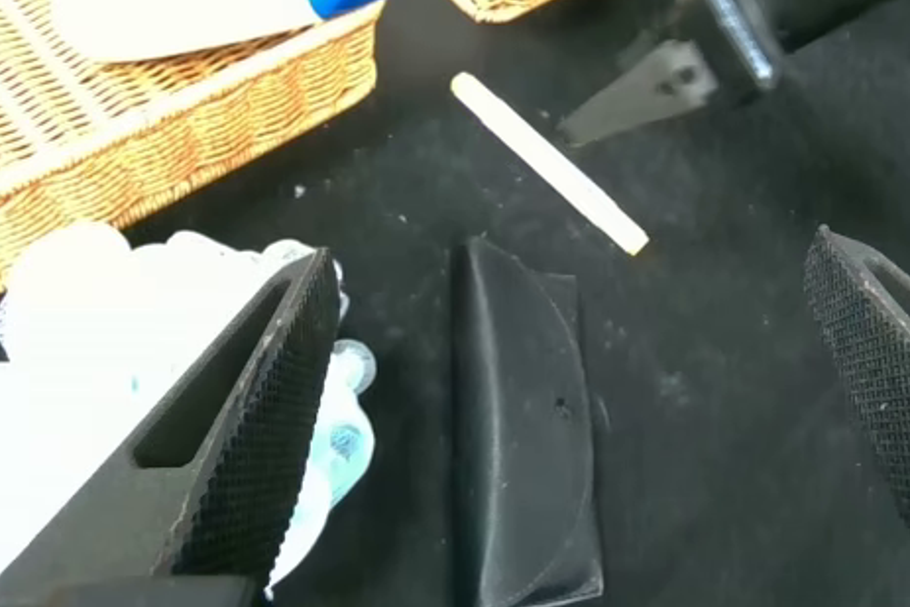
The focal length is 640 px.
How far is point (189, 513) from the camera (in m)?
0.07
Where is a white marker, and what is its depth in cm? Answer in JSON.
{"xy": [529, 146], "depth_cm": 38.7}
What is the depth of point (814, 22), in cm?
25.6
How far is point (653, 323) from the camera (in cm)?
36.3
